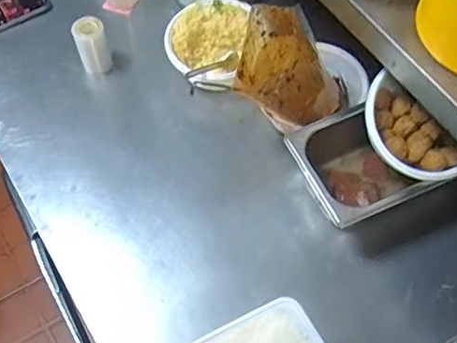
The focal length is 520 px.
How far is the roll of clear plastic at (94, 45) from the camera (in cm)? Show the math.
Endpoints: (83, 16), (103, 75)
Real size ≈ 10.5 cm
Size in the image = sqrt((103 - 83)^2 + (75 - 16)^2) = 62 px
Depth = focal length * real size / size in the image = 520 * 10.5 / 62 = 88.1 cm
